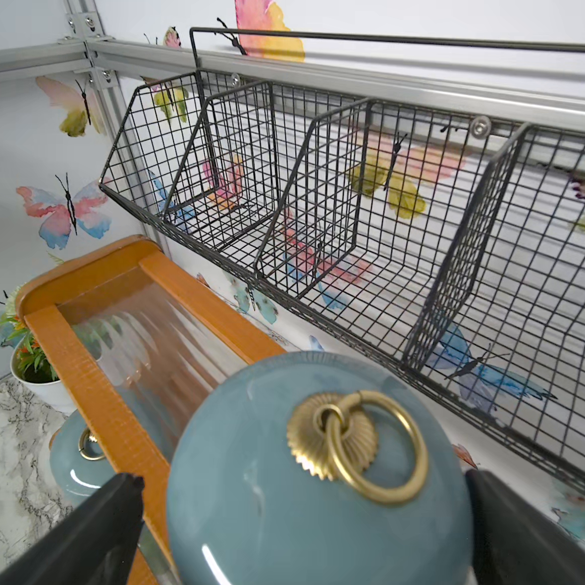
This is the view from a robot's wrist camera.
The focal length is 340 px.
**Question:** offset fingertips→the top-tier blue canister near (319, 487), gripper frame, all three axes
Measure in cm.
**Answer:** 0.5 centimetres right, 2.2 centimetres up, 1.4 centimetres back

